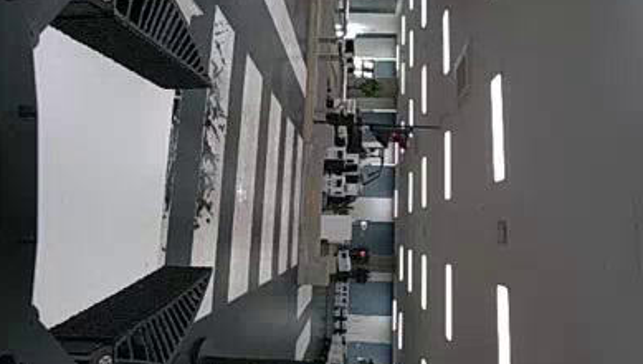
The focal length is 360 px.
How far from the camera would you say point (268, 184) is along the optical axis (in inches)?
168.19

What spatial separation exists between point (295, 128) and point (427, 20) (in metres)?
5.368

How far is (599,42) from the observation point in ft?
7.714

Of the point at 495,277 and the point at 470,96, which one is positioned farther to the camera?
the point at 470,96

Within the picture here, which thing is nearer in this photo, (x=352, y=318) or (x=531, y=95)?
(x=531, y=95)

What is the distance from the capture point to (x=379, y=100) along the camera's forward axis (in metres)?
12.103

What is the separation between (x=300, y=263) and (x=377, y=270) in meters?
8.139

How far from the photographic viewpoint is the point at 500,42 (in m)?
4.187

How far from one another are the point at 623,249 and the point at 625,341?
1.792 ft

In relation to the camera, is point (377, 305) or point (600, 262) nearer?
point (600, 262)

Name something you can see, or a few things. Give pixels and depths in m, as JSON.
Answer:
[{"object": "ceiling", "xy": [577, 194], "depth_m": 2.556}]

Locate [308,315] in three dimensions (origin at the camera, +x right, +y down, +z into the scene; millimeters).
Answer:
(-278, 2898, 7873)

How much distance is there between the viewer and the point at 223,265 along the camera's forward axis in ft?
9.779

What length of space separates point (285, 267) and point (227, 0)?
368.7cm

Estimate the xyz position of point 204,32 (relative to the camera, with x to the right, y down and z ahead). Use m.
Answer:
(-0.802, -1.027, 2.470)

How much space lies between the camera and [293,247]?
6008mm

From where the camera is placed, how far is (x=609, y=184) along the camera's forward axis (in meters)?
2.221

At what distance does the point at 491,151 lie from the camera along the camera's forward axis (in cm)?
437.5
